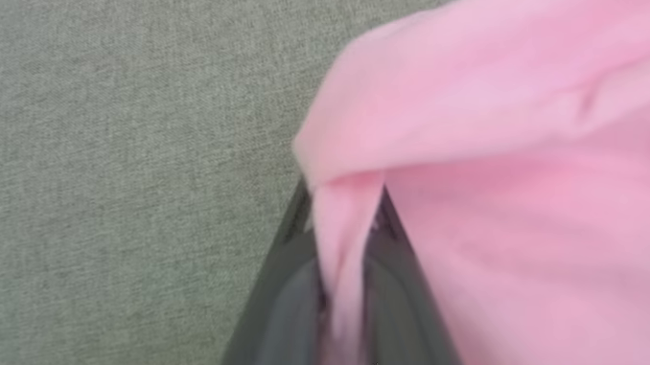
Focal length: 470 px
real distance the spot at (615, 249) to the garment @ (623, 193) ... 1.5 centimetres
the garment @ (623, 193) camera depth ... 12.0 centimetres
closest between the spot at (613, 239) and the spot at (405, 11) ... The spot at (613, 239)
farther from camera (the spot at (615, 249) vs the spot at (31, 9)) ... The spot at (31, 9)
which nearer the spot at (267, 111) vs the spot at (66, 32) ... The spot at (267, 111)
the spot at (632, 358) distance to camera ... 11.0 centimetres
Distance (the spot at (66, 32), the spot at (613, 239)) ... 18.9 centimetres
